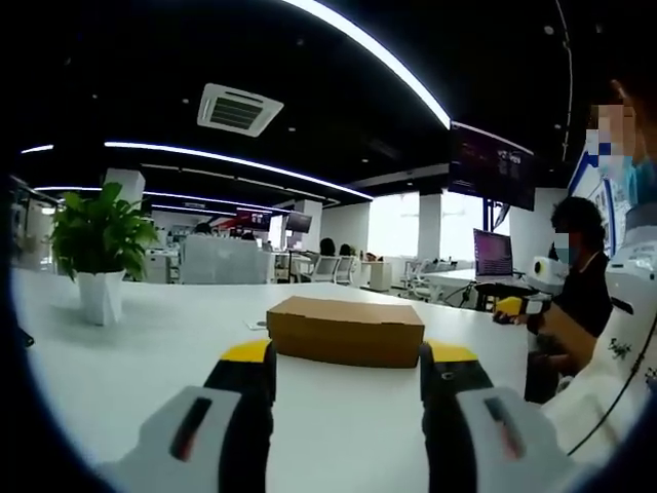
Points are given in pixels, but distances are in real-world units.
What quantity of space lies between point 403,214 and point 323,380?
5.620m

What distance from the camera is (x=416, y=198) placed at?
211.82 inches

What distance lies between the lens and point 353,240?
5.816m

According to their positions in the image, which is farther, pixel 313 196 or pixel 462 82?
pixel 313 196

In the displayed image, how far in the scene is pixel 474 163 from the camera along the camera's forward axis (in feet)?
2.728

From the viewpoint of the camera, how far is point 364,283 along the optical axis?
16.940 feet

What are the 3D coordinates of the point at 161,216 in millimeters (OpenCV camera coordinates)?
(-5149, -941, 4425)

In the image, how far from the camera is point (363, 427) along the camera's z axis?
0.201 meters

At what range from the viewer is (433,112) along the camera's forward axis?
194.8 centimetres

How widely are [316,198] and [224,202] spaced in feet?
9.147

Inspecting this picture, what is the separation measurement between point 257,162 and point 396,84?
297.6 cm

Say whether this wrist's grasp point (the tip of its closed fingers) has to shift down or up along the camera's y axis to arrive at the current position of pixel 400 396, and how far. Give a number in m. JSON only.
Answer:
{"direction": "down", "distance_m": 0.176}

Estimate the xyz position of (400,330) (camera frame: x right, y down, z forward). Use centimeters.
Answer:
(10.0, 14.3, 35.7)

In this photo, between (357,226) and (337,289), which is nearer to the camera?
(337,289)

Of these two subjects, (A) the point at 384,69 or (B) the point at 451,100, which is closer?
(A) the point at 384,69

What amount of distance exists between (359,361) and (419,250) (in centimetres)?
517.2

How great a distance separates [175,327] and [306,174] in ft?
15.102

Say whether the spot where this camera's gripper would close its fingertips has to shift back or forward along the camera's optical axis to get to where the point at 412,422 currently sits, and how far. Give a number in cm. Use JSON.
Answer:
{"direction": "forward", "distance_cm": 8.1}

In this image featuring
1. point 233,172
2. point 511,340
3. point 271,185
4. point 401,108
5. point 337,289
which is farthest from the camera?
point 271,185

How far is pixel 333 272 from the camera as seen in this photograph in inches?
136.25

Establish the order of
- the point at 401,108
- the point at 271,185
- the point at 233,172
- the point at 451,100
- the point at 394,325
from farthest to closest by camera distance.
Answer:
the point at 271,185, the point at 233,172, the point at 401,108, the point at 451,100, the point at 394,325

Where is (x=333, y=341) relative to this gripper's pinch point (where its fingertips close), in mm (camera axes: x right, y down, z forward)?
(-18, 119, 249)

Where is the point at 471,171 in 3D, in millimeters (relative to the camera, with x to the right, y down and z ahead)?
(596, -368, 839)

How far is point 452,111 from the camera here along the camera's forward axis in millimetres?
2019

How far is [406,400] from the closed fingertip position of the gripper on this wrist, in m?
0.242

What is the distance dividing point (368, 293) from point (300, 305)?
0.702 meters

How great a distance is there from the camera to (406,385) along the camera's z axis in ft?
0.983
